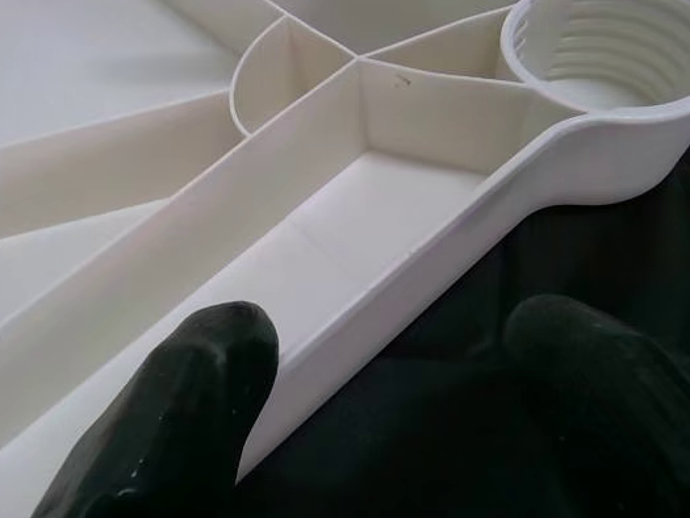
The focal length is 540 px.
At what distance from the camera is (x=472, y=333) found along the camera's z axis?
0.405ft

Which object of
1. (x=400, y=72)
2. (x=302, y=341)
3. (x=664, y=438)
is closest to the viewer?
(x=664, y=438)

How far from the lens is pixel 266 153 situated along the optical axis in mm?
160

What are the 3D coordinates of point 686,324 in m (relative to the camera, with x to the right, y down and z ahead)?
(0.077, 0.015, 0.120)

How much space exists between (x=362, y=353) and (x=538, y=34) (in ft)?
0.34

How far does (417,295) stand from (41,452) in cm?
9.6

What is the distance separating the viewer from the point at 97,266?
0.15 metres

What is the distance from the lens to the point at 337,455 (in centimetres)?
11.2

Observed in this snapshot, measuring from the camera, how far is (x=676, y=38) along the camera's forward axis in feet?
0.47

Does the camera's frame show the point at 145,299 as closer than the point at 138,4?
Yes

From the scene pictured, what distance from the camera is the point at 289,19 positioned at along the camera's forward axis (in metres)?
0.18

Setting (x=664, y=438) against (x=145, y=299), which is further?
(x=145, y=299)

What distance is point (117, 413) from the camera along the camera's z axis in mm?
63

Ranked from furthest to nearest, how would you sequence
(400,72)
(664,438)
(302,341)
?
(400,72), (302,341), (664,438)

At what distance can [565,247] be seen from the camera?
0.444 ft

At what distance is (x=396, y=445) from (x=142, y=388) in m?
0.06

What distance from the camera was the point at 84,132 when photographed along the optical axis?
0.468 feet

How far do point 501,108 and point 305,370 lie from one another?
0.09 m

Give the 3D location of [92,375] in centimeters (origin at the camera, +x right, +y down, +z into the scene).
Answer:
(-6.3, 2.9, 13.3)

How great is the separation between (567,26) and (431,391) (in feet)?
0.36

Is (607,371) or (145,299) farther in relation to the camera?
(145,299)

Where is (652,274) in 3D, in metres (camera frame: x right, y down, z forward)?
(0.074, 0.004, 0.129)

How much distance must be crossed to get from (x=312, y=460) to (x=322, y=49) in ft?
0.42
